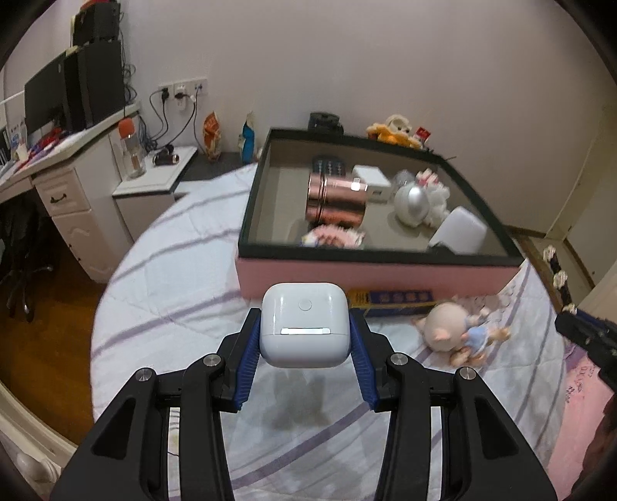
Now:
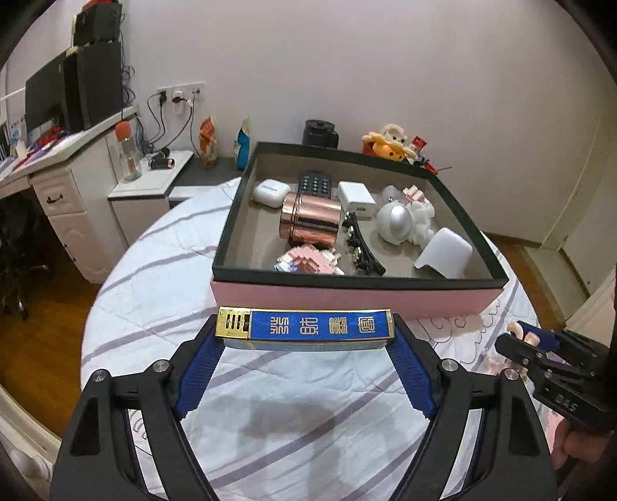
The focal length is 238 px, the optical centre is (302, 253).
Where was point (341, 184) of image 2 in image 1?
[357, 168]
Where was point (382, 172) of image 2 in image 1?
[395, 157]
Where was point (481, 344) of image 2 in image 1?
[501, 324]
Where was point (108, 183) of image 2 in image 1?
[112, 181]
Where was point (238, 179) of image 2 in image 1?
[253, 164]
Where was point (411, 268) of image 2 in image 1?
[427, 247]
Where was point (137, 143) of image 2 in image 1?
[140, 140]
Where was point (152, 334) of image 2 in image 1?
[170, 321]
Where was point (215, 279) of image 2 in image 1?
[241, 257]
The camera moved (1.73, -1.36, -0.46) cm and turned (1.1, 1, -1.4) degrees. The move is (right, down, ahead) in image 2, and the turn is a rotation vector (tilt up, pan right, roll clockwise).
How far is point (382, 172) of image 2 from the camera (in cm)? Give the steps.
Same point in image 1: (395, 157)
Lens distortion: too large to triangulate
Depth: about 33.7 cm
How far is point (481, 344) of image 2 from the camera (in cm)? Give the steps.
Same point in image 1: (501, 324)
Lens distortion: too large to triangulate
Depth: about 18.6 cm
